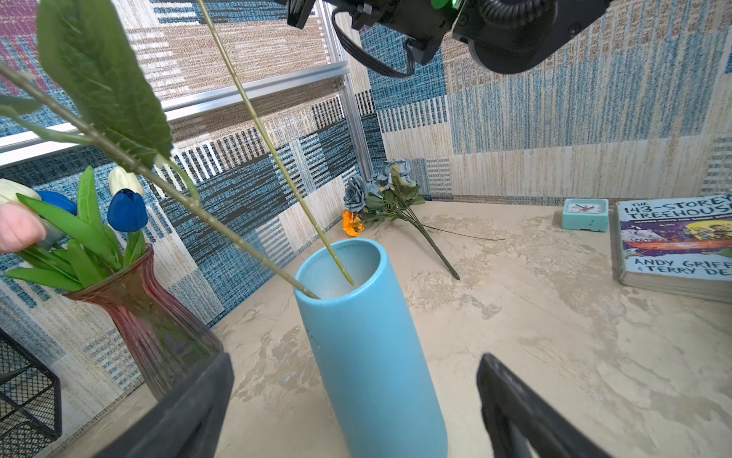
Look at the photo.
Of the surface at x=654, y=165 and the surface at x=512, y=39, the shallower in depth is the surface at x=512, y=39.
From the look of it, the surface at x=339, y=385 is 18 centimetres from the camera.
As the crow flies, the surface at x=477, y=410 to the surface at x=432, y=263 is 25 centimetres.
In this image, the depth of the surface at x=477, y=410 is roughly 27 centimetres.
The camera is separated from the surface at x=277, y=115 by 64 centimetres.
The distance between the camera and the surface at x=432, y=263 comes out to 50 centimetres.
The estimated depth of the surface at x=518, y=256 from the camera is 44 centimetres.
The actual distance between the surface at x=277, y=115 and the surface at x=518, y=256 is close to 60 centimetres.
